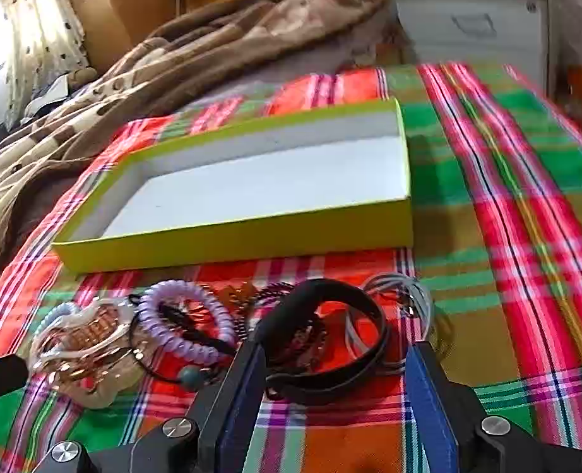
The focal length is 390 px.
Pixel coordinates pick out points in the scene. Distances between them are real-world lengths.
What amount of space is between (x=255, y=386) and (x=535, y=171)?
24.7 cm

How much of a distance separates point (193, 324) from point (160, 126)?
40.2 centimetres

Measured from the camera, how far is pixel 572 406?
118mm

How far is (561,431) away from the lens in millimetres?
112

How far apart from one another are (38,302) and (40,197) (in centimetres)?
35.8

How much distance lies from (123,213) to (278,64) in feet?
1.70

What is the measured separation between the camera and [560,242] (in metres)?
0.19

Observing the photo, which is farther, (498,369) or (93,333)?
(93,333)

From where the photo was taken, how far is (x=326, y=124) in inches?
13.02

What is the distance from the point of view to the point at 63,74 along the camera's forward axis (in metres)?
2.18

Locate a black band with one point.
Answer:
(329,337)

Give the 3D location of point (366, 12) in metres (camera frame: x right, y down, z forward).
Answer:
(0.170, -0.552, 0.827)

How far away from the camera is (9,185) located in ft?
2.46

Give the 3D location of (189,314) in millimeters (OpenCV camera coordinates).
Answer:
(-60, 44, 219)

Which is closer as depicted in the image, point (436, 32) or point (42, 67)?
point (436, 32)

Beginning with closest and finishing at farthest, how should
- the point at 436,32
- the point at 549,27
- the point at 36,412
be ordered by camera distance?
the point at 36,412 → the point at 549,27 → the point at 436,32

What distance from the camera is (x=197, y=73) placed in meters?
0.72

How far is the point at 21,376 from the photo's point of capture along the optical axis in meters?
0.16
